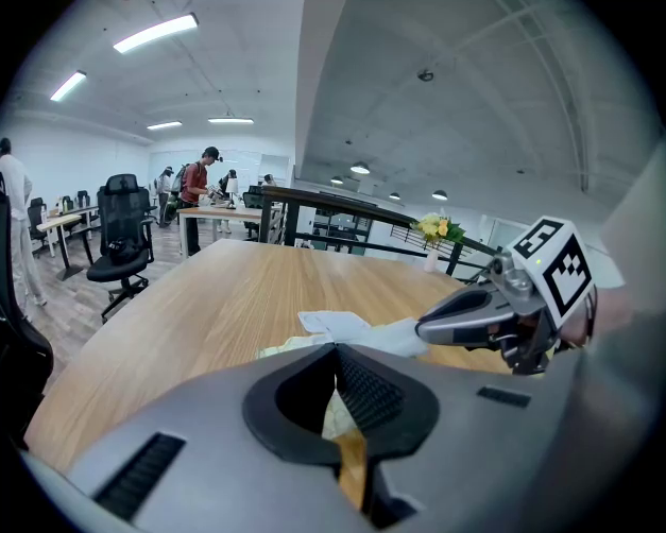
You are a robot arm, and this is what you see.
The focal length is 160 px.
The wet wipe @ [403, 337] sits 6.7in from the camera.
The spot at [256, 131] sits 137.2in from the camera.
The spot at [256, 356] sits 7.5in from the camera.
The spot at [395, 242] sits 269.7in from the camera.
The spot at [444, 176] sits 175.1in from the camera.
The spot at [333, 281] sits 18.0in from the camera.
